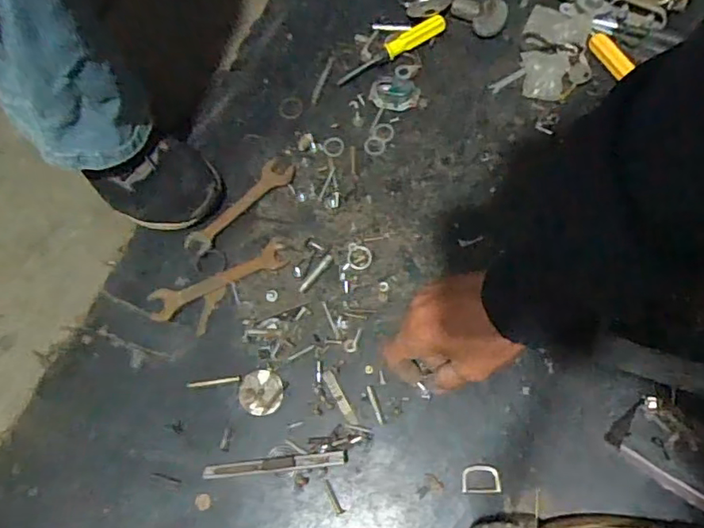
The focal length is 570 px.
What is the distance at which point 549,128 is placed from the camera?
0.566 meters

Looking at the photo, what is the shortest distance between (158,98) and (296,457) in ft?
1.457

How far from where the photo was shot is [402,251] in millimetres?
540

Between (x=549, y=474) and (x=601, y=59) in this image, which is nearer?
(x=549, y=474)

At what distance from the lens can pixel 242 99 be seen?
62.1 cm

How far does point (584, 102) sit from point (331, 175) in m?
0.258

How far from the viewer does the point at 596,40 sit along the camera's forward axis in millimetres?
584

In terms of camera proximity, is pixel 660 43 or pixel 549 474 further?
pixel 660 43

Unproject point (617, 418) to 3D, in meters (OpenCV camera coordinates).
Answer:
(0.218, 0.126, 0.471)

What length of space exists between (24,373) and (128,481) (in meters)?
0.144

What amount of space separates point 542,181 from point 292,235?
24.7cm

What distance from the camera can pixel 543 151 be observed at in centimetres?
56.2

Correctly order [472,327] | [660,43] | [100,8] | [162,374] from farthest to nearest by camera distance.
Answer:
[100,8], [660,43], [162,374], [472,327]

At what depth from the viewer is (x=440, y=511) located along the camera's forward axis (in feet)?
1.499

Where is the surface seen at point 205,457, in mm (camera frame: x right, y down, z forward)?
(-123, 164, 485)

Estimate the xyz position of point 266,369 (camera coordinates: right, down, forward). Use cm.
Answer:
(-7.6, 9.3, 50.9)

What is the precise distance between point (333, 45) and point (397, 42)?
74 millimetres

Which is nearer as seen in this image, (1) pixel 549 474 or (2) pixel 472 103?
(1) pixel 549 474

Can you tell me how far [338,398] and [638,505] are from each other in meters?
0.249

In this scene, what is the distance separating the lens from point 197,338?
52.1 cm

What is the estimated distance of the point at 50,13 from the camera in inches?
14.73

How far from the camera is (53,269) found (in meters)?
0.568

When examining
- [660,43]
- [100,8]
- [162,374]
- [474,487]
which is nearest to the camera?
[474,487]
